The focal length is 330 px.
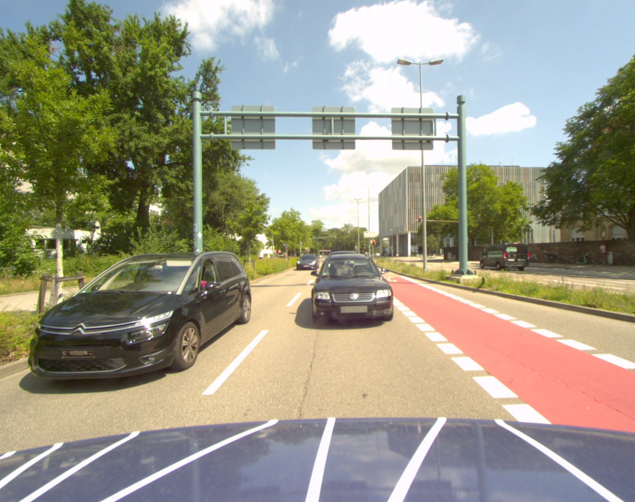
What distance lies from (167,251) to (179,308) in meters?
20.6

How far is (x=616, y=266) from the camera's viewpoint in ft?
86.2

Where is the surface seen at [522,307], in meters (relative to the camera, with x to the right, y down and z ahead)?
(5.38, 1.49, 8.32)

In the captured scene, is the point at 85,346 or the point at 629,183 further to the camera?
the point at 629,183

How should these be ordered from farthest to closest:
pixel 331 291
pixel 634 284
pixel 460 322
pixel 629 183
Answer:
pixel 629 183 → pixel 634 284 → pixel 460 322 → pixel 331 291

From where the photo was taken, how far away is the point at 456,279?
13.1m

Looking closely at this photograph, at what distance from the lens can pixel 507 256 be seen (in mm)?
24640

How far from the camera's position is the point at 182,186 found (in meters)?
22.8

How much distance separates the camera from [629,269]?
2302 cm

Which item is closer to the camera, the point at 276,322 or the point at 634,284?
the point at 276,322

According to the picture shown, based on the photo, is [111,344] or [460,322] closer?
[111,344]

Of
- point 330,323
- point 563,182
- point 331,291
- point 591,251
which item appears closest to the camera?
point 330,323

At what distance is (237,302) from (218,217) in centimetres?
2990

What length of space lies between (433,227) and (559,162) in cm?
2305

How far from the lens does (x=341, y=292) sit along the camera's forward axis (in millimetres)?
6328

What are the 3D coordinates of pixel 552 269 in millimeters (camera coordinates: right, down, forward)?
(20854, 1633, 28040)

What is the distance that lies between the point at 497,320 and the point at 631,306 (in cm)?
293

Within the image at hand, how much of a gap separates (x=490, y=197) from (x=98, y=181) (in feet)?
173

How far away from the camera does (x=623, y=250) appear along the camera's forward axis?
2723 cm

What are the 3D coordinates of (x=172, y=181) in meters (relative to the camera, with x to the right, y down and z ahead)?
(-9.50, -4.53, 22.00)

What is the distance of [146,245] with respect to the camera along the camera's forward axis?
20905mm

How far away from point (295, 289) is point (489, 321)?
901 cm

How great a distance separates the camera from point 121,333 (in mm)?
3801
